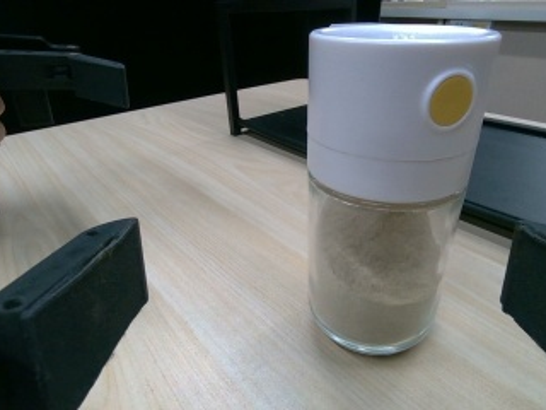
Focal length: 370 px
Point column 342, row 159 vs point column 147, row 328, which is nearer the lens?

Point column 342, row 159

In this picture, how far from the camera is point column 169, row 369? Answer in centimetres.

17.2cm

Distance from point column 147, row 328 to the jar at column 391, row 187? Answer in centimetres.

14.5cm

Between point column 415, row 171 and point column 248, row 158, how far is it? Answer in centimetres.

28.6cm

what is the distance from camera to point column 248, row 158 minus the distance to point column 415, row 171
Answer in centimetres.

27.4cm

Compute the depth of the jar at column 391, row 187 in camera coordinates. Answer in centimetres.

12.2cm

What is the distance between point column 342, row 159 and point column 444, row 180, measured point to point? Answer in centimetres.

3.5cm

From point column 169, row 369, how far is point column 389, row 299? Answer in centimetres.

10.5cm

